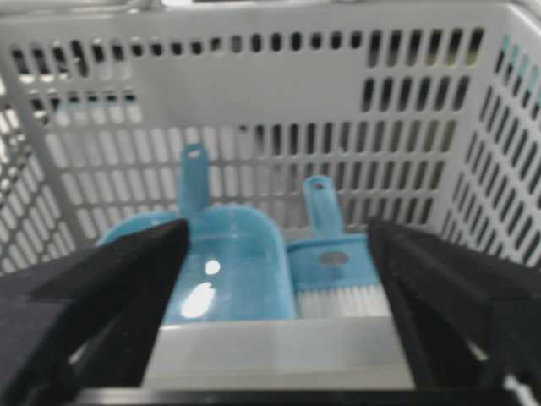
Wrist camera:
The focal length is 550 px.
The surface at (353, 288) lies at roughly 15.5 inches from the camera.
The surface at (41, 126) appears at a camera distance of 17.8 inches.
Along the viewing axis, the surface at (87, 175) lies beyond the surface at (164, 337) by 11.5 inches.
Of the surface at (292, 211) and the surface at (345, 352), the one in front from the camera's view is the surface at (345, 352).
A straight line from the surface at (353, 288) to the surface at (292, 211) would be 5.1 inches long.
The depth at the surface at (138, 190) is 19.8 inches.
